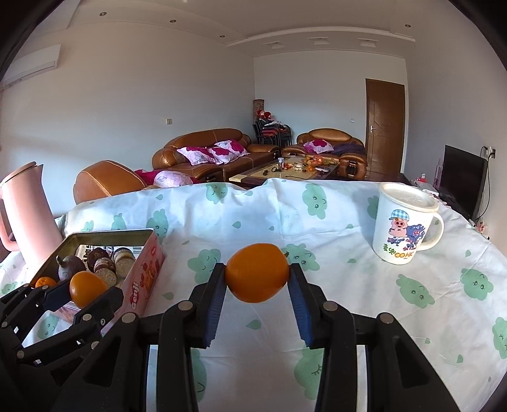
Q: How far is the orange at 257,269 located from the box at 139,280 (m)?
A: 0.155 meters or so.
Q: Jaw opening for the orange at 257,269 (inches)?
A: I'd estimate 1.5 inches.
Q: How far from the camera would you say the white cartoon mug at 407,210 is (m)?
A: Estimated at 0.183 meters.
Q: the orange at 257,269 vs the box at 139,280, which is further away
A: The box is farther.
